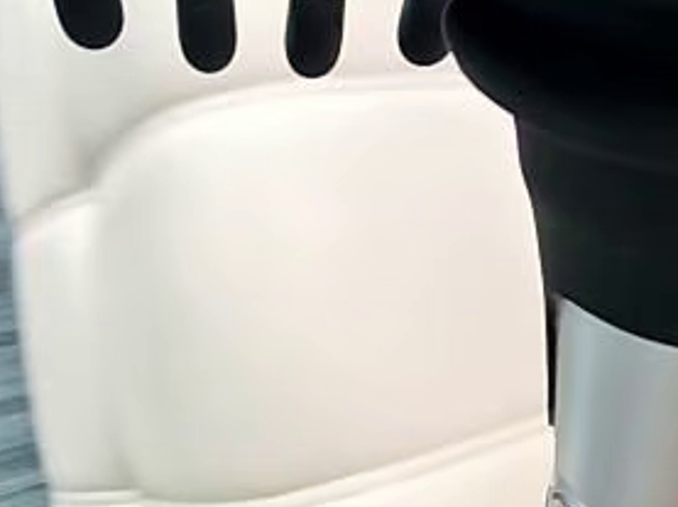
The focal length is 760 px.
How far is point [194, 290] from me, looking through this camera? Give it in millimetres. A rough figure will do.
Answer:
Approx. 365mm.
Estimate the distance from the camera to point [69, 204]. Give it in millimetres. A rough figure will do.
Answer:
Approx. 462mm.
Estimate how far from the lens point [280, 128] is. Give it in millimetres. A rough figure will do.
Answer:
Approx. 364mm.
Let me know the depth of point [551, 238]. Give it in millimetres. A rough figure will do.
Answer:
Approx. 62mm.
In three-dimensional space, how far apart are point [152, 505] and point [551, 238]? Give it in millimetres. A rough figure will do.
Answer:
Approx. 378mm.
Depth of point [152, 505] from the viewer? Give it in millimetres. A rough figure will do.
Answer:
Approx. 397mm.
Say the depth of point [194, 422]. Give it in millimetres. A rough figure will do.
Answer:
Approx. 367mm.
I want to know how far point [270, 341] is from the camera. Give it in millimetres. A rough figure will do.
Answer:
Approx. 353mm.
